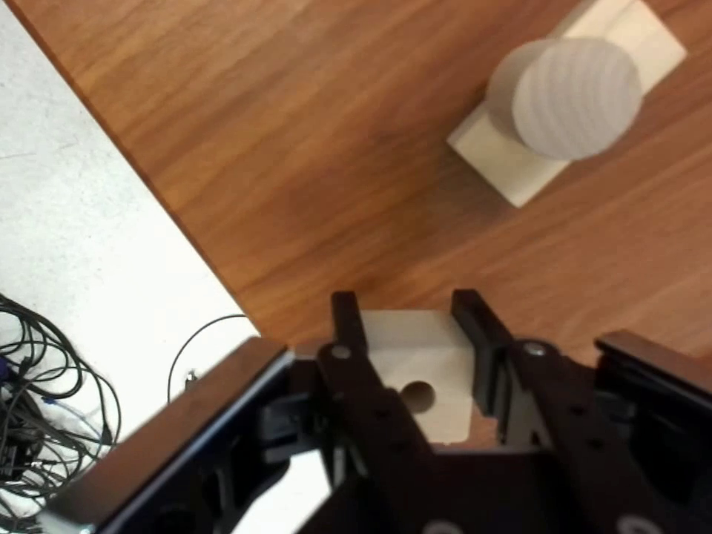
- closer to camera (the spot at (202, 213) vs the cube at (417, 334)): cube at (417, 334)
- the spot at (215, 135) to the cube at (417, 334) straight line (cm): 10
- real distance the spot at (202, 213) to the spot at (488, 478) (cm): 14
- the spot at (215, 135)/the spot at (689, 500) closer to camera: spot at (689, 500)
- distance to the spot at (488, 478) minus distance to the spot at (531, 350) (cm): -4
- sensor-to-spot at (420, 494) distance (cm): 8
